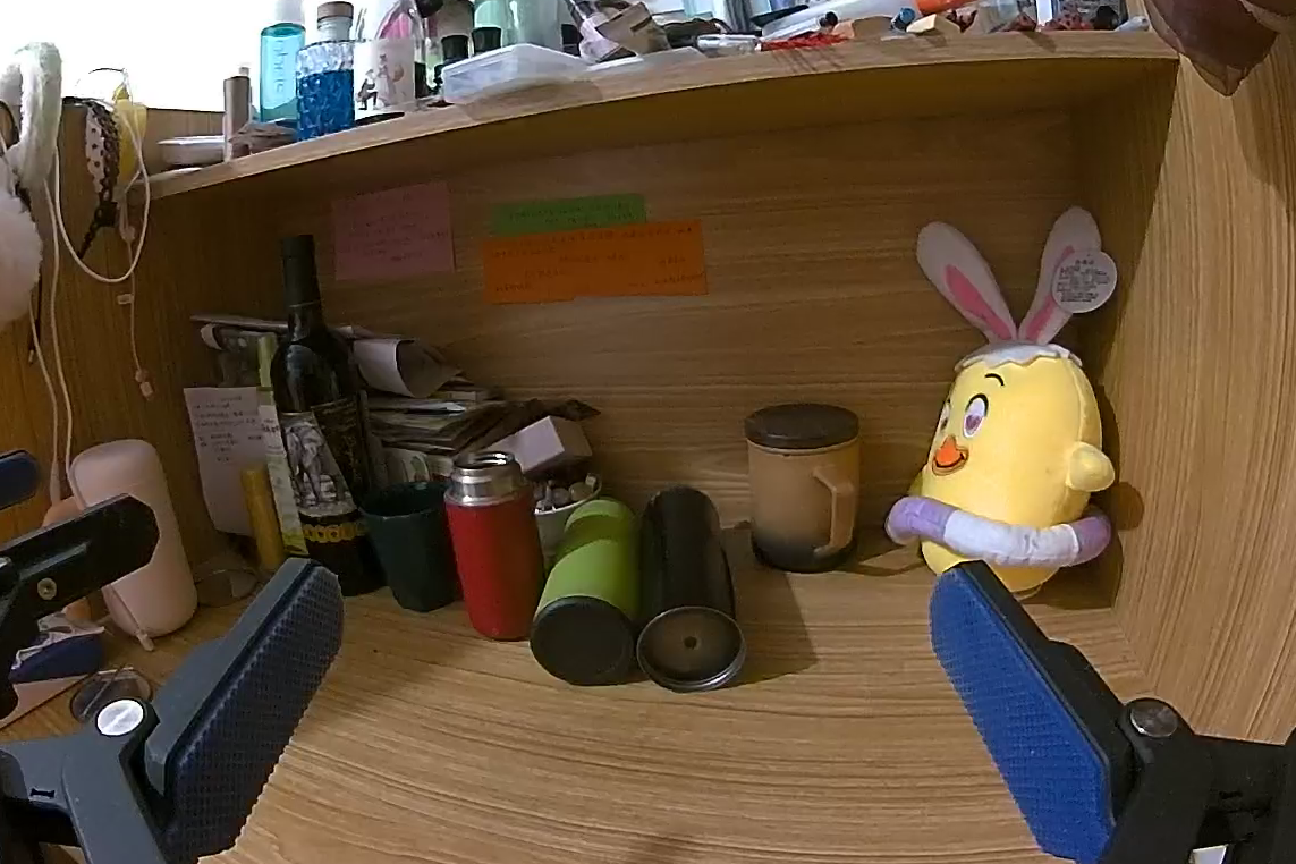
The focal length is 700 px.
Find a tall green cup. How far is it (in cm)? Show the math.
Position in the image: (586, 615)
Edges: (544, 587), (638, 595)
Span in the image = sqrt((638 - 544)^2 + (595 - 587)^2) = 94 px
Real span ≈ 5.9 cm
Depth = focal length * real span / span in the image = 700 * 5.9 / 94 = 43.9 cm
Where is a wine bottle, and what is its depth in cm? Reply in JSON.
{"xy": [315, 384], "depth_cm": 50.8}
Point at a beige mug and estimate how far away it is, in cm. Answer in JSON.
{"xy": [801, 446], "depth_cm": 50.1}
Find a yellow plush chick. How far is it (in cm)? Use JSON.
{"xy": [1015, 451], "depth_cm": 39.9}
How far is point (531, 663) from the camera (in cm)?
44.1
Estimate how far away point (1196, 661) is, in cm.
25.4
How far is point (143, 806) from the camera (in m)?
0.05
